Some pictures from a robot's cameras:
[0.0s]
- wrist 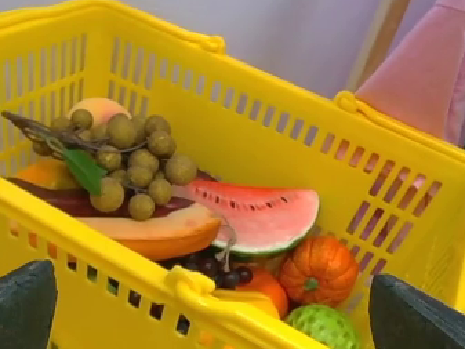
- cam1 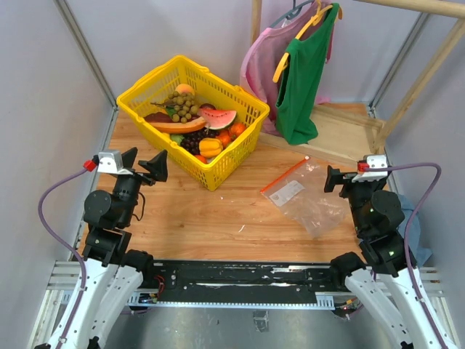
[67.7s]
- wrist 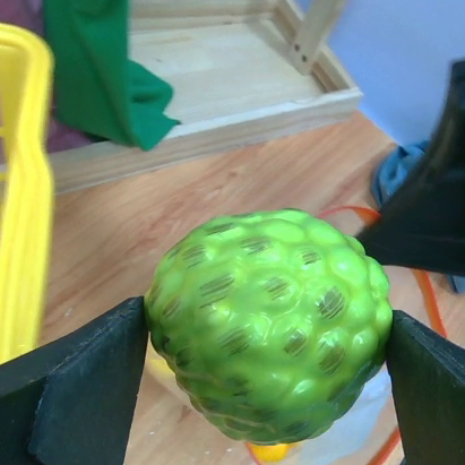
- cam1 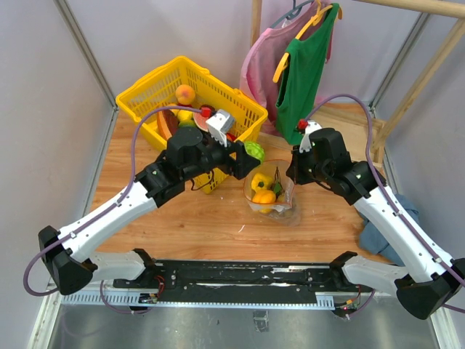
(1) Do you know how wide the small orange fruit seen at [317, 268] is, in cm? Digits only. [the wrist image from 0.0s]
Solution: 8.0
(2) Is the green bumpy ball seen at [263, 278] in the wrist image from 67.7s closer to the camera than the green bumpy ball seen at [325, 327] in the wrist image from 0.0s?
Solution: yes
